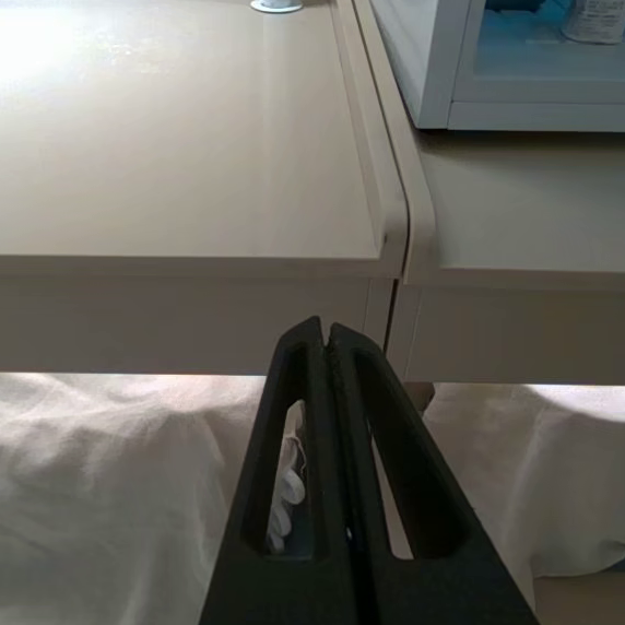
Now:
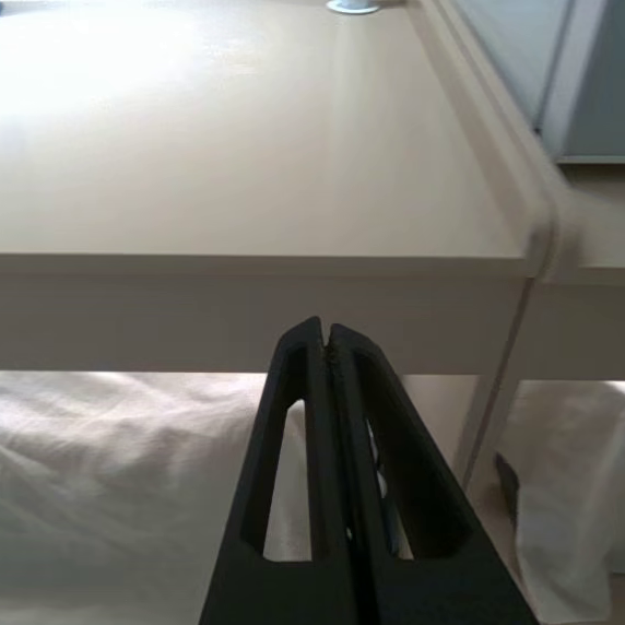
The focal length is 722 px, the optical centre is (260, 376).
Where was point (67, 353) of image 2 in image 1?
out of view
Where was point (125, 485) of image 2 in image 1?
[41, 486]
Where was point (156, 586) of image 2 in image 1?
[76, 586]
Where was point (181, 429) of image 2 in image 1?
[96, 430]
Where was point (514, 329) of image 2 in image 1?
[385, 330]
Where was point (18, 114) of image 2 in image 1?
out of view
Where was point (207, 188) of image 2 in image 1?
[78, 187]
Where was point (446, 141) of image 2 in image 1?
[333, 140]
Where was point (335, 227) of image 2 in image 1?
[197, 226]
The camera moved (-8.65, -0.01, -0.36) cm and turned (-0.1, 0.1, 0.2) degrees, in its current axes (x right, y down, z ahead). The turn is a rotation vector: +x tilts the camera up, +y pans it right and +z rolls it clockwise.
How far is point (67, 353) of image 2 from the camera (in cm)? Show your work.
Same point in image 1: out of view, so can't triangulate
Estimated depth ≈ 47.9 cm
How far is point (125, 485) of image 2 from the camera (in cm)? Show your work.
Same point in image 1: (41, 486)
Lens distortion: small
Without the rotation = (41, 486) rotated by (0.1, -0.1, -0.2) degrees = (40, 486)
Shift in x = 40 − 125 = -85 px
Pixels from centre = 40 − 260 = -220 px
Depth = (focal length × move right − pixels from centre × move ahead) / shift = (722 × (-8.65) − (-220) × (-0.36)) / (-85) = (-6245.3 − 79.2) / (-85) = -6324.5 / (-85) = 74.4 cm
